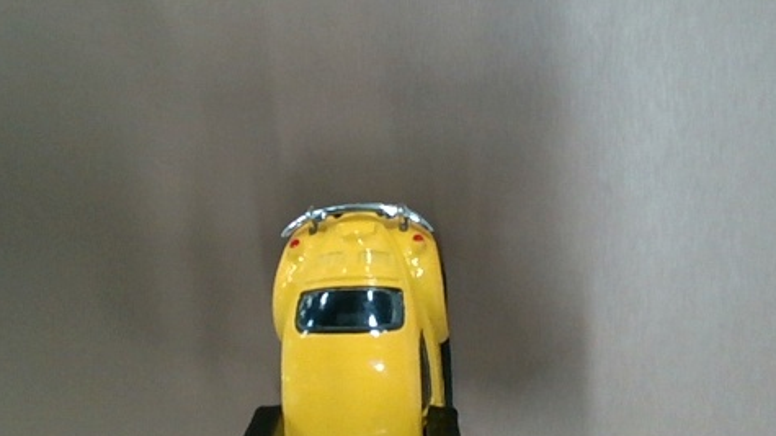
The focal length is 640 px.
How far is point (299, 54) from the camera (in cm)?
17.3
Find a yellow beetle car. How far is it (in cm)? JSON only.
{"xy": [358, 289], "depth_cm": 14.8}
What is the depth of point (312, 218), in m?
0.176
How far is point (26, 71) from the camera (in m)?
0.188
